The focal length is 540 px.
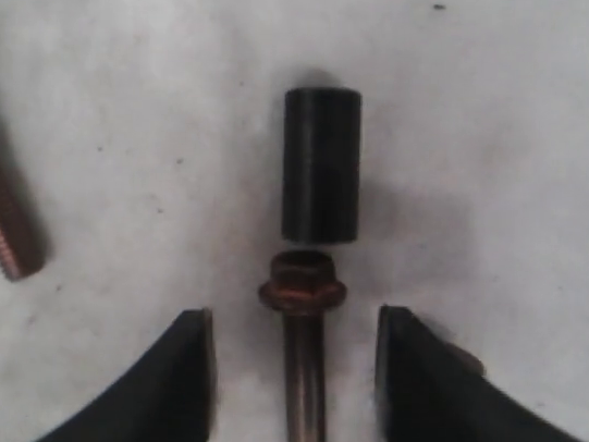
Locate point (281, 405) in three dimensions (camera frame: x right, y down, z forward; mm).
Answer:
(-3, 46, 137)

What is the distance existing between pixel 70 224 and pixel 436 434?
0.293ft

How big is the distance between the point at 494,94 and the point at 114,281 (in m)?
0.10

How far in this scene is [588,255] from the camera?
0.458 ft

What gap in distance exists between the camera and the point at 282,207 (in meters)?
0.12

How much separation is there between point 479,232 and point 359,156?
0.04 meters

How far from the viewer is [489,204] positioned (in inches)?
5.30

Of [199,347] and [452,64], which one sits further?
[452,64]

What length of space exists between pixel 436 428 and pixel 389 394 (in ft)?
0.09

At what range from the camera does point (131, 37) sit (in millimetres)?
119

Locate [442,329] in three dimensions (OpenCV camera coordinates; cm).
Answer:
(3.7, 2.7, 13.8)

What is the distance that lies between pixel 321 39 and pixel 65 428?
0.09 metres

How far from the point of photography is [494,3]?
127 mm

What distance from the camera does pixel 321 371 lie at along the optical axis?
12.9 centimetres

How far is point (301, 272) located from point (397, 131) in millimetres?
42

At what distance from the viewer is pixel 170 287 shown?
12.9 centimetres

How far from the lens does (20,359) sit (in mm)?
128

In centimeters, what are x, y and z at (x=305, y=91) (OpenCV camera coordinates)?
(0.2, -2.9, 11.8)

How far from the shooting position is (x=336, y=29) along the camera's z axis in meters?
0.12

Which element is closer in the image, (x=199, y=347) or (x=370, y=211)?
(x=199, y=347)

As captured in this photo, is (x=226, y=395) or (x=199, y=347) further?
(x=226, y=395)
